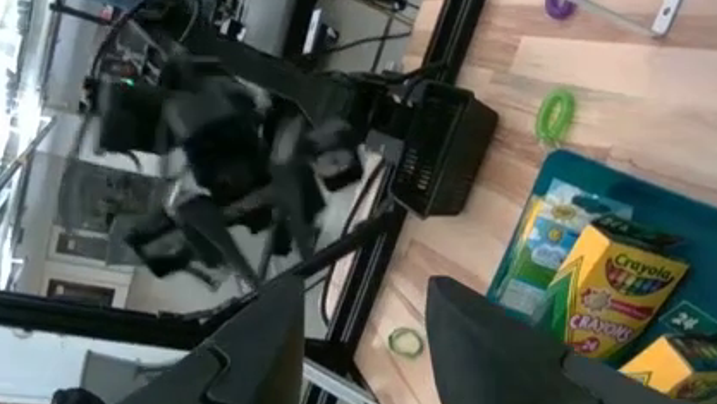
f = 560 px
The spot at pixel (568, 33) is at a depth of 60cm.
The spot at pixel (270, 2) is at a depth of 124cm.
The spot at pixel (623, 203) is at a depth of 47cm.
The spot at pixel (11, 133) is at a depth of 415cm.
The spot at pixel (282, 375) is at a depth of 8cm.
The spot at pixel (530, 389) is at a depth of 7cm.
